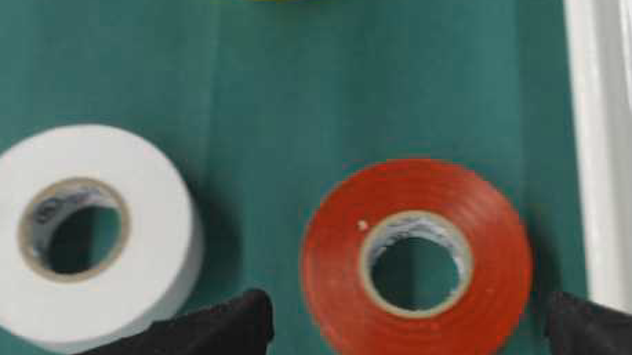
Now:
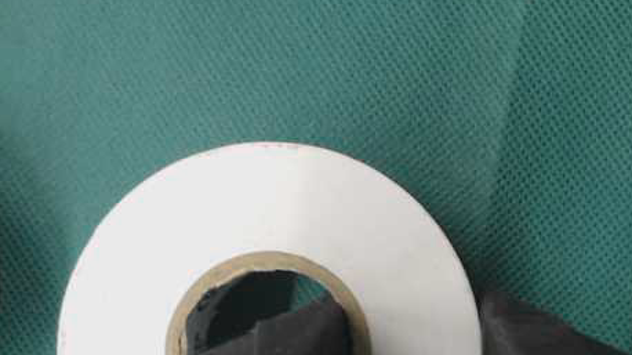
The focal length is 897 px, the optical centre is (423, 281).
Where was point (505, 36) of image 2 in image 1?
[207, 62]
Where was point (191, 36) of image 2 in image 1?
[35, 81]
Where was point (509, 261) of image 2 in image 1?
[217, 172]
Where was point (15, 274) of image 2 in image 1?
out of view
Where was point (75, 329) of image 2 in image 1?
out of view
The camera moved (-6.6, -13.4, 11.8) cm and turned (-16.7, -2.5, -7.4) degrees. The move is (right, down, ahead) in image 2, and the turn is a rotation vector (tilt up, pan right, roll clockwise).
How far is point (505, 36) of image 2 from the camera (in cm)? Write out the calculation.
In image 1: (207, 62)
Lens distortion: small
Corrected for the turn = (207, 62) rotated by (16.7, 2.5, 7.4) degrees = (275, -270)
Disparity in y = -270 - 36 = -306 px
Pixels from centre = -270 - 281 = -551 px
Depth = (focal length * move down - pixels from centre * move ahead) / disparity = (897 * (-13.4) - (-551) * 11.8) / (-306) = (-12019.8 - (-6501.8)) / (-306) = -5518 / (-306) = 18.0 cm
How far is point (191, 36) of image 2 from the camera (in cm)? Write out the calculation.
In image 1: (35, 81)
Lens distortion: small
Corrected for the turn = (35, 81) rotated by (16.7, 2.5, 7.4) degrees = (85, -268)
Disparity in y = -268 - 36 = -304 px
Pixels from centre = -268 - 281 = -549 px
Depth = (focal length * move down - pixels from centre * move ahead) / disparity = (897 * (-13.4) - (-549) * 11.8) / (-304) = (-12019.8 - (-6478.2)) / (-304) = -5541.6 / (-304) = 18.2 cm
